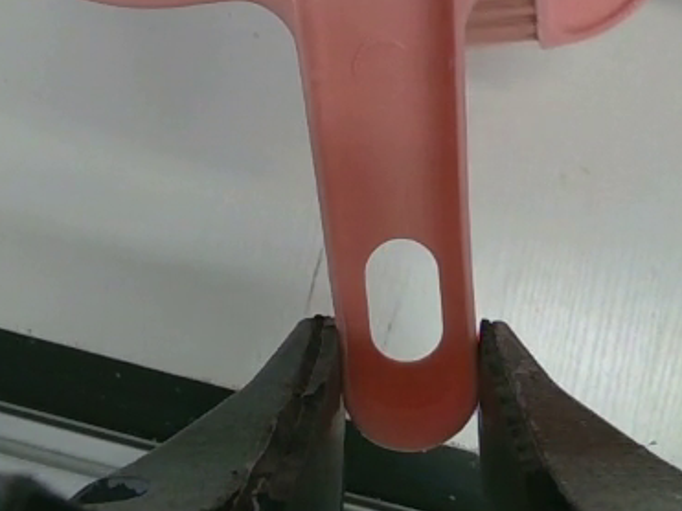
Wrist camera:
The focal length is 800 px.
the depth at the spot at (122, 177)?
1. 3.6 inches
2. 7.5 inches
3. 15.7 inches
3
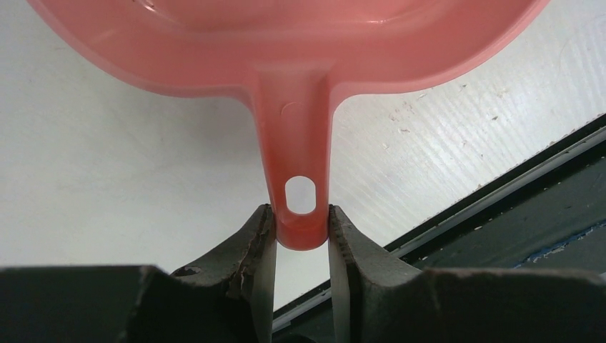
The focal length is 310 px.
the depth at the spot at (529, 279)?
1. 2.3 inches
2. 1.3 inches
2
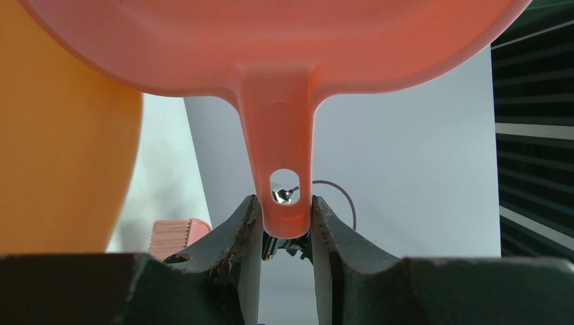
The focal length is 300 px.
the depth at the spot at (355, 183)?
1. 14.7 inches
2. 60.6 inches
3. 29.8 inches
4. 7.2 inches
3
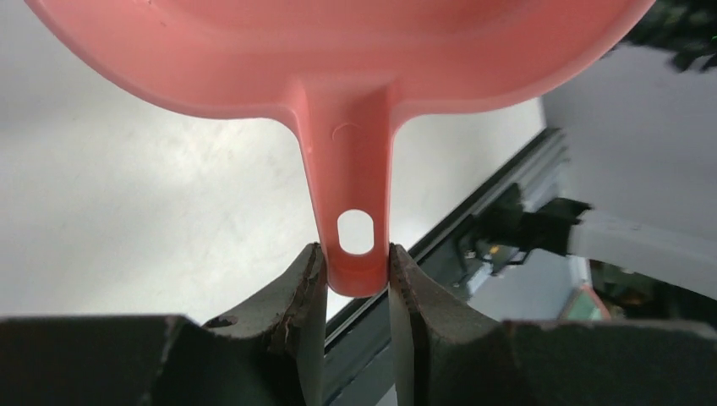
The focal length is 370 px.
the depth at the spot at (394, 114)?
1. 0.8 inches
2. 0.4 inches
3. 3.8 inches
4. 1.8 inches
3
